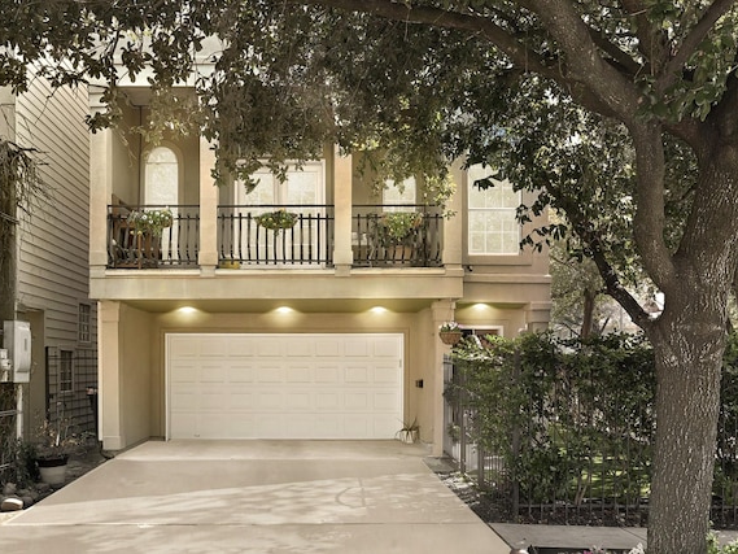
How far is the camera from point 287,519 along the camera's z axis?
869cm

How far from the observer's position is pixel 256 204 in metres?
15.2

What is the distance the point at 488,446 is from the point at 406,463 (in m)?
3.78

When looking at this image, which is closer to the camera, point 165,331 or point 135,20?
point 135,20

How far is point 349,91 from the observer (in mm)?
8330

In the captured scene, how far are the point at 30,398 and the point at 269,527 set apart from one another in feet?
24.9

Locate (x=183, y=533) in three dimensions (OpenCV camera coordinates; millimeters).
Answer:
(-1737, 2405, 8062)

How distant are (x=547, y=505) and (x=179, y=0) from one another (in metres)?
5.97

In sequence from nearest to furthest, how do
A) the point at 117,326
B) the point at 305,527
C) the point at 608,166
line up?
the point at 305,527 → the point at 608,166 → the point at 117,326

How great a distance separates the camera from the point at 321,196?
50.8 ft

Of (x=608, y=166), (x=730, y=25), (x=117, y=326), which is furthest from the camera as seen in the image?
(x=117, y=326)

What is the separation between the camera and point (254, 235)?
15.1 meters

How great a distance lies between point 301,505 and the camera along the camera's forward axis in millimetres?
9421

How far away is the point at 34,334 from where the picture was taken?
1473cm

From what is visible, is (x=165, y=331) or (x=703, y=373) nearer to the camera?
(x=703, y=373)

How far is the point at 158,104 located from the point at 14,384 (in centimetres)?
446

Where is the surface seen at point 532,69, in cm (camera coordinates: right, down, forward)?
(129, -164, 678)

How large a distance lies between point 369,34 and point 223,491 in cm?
565

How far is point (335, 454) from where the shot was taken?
44.7 feet

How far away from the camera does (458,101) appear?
30.1ft

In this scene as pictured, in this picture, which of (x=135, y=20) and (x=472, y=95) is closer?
(x=135, y=20)

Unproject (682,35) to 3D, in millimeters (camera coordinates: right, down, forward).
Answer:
(2155, -1656, 5881)

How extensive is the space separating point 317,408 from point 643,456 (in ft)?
26.1
